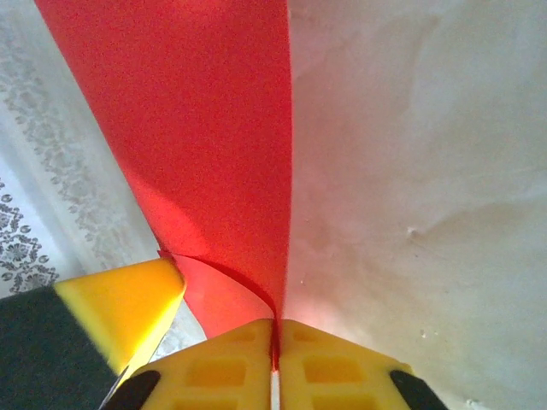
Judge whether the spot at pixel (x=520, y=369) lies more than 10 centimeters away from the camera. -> no
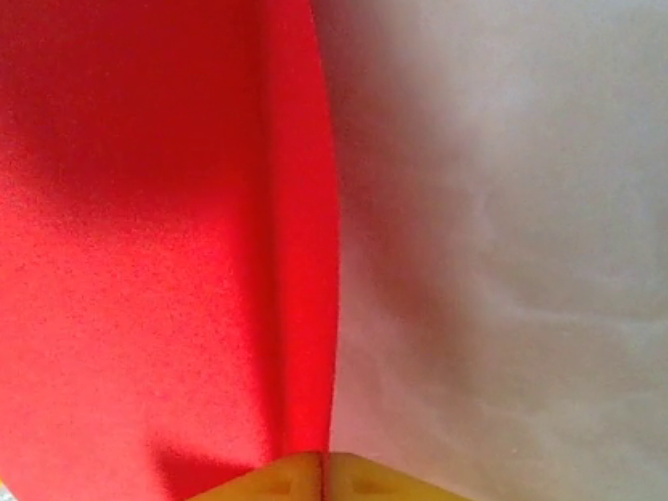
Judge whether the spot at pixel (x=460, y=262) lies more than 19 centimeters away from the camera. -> no
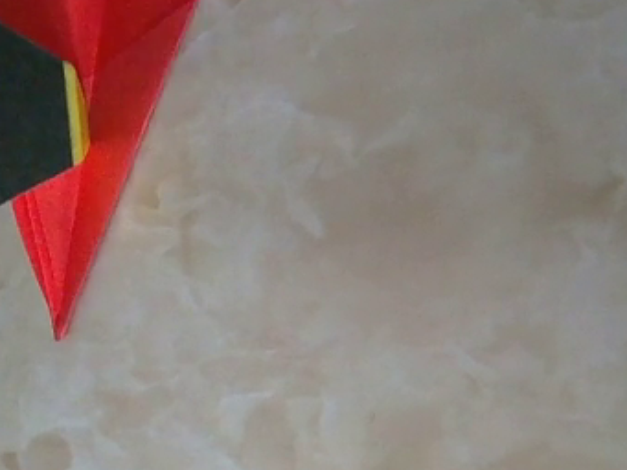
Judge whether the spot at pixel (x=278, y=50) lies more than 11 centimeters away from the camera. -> yes
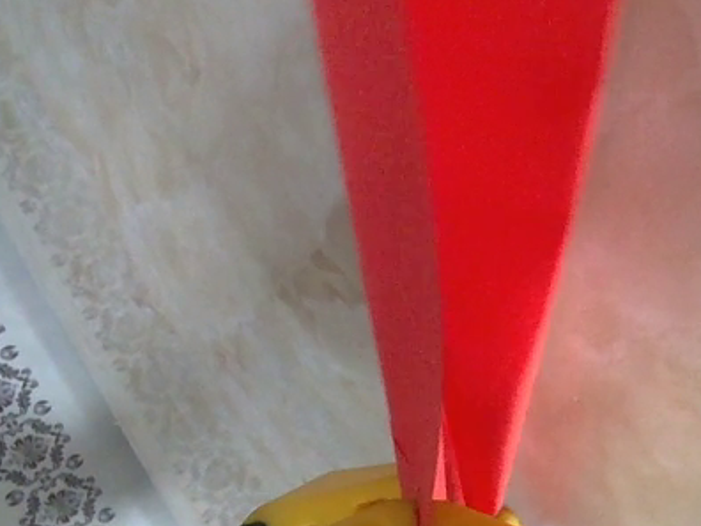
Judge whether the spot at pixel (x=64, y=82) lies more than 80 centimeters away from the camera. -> no
